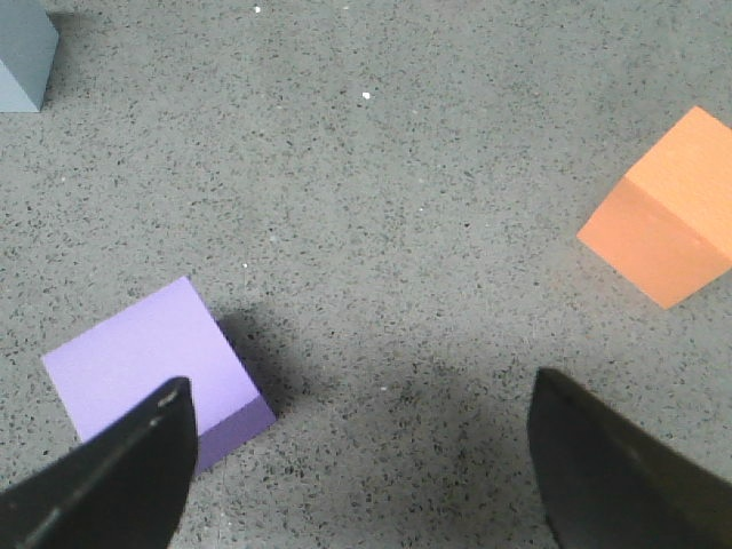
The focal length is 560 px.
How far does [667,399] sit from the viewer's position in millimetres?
278

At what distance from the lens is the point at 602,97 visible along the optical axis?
0.353 metres

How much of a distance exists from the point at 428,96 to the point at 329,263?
0.417ft

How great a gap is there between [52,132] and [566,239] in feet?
0.979

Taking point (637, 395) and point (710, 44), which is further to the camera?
point (710, 44)

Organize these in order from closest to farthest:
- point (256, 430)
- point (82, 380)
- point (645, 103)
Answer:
point (82, 380), point (256, 430), point (645, 103)

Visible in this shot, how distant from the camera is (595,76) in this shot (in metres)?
0.359

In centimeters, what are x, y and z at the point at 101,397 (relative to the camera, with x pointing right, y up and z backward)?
(-9.7, -5.0, -21.0)

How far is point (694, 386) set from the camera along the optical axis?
28.1cm

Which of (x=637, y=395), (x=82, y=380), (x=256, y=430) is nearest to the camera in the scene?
(x=82, y=380)

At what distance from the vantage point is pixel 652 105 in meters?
0.351

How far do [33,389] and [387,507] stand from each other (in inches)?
6.87

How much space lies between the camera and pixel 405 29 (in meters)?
0.370

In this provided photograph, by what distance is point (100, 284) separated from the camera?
29.1 cm

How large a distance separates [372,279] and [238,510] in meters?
0.126

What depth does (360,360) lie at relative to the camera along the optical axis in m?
0.280

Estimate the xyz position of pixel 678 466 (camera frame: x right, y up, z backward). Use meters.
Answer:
(0.044, -0.029, -0.080)

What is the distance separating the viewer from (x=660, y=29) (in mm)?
378

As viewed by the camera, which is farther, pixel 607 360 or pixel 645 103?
pixel 645 103

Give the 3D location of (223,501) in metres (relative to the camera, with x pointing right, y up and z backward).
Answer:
(-0.062, -0.107, -0.252)

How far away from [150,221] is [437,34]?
0.216m

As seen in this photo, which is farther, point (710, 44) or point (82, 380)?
point (710, 44)

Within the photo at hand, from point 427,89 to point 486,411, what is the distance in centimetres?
19.6
